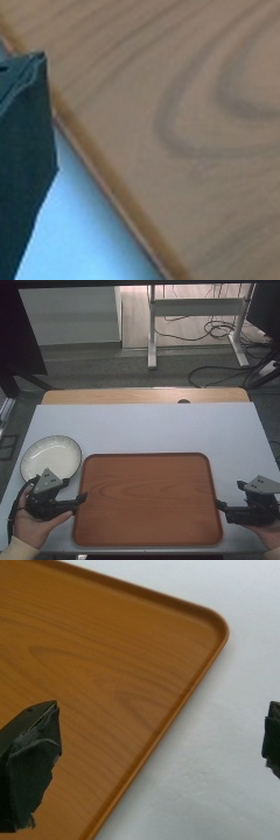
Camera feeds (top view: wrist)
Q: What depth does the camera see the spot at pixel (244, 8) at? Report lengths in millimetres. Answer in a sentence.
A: In camera coordinates, the spot at pixel (244, 8) has a depth of 216 mm.
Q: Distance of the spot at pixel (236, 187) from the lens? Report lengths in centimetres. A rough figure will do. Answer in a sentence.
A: In this image, the depth of the spot at pixel (236, 187) is roughly 18 cm.
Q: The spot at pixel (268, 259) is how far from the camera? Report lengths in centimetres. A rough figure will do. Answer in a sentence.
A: Along the camera's viewing axis, the spot at pixel (268, 259) is 17 cm out.
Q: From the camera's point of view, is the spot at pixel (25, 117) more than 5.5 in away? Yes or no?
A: No.
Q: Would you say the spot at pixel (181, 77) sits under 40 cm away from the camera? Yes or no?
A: Yes.
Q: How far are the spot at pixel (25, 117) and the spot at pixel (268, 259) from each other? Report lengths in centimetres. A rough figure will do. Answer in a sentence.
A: distance from the spot at pixel (25, 117) to the spot at pixel (268, 259) is roughly 11 cm
